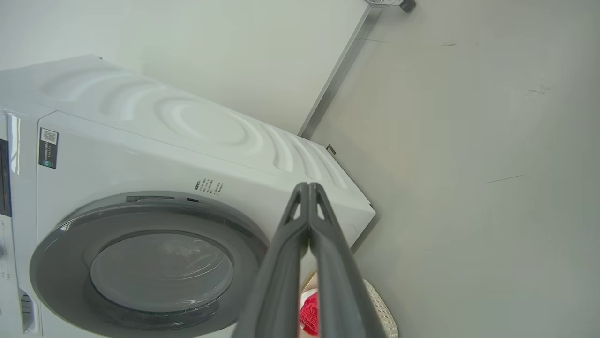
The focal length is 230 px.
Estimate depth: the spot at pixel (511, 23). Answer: 46.1 cm
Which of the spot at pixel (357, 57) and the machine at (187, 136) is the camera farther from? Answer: The spot at pixel (357, 57)
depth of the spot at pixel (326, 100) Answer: 101.8 cm
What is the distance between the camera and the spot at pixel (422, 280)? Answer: 45.9 cm
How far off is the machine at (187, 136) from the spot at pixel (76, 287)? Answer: 38.4 cm
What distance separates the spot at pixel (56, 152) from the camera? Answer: 32.2 cm
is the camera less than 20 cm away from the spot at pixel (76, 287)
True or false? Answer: False
